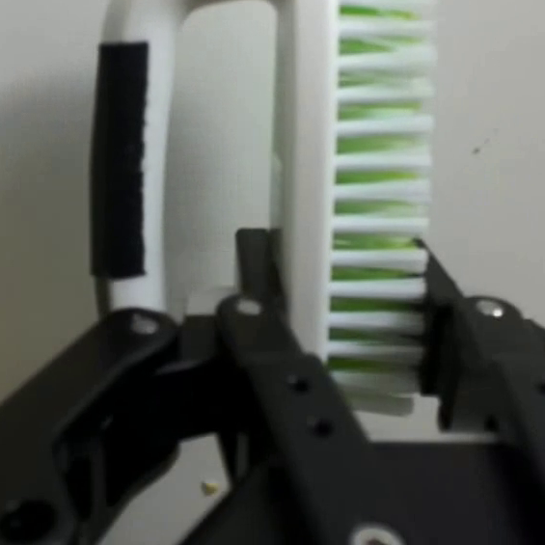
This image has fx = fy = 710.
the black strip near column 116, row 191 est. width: 10 mm.
